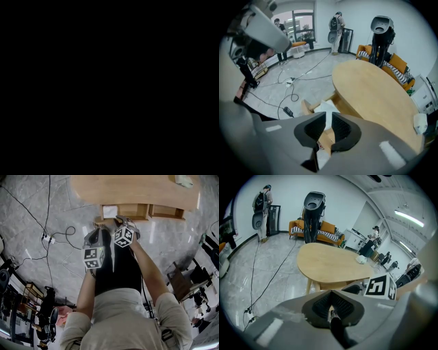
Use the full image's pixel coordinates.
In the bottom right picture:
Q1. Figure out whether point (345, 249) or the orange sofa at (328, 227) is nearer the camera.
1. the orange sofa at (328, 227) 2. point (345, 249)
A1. 1

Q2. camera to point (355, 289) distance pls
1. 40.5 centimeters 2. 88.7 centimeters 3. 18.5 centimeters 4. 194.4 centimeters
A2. 3

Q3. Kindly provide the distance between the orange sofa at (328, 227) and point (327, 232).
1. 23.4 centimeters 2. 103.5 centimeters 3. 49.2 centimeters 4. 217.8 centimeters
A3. 1

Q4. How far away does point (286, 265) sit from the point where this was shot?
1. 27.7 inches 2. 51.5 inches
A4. 1

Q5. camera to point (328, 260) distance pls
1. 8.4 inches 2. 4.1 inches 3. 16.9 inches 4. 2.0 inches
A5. 3

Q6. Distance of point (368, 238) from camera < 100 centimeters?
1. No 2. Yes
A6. 1

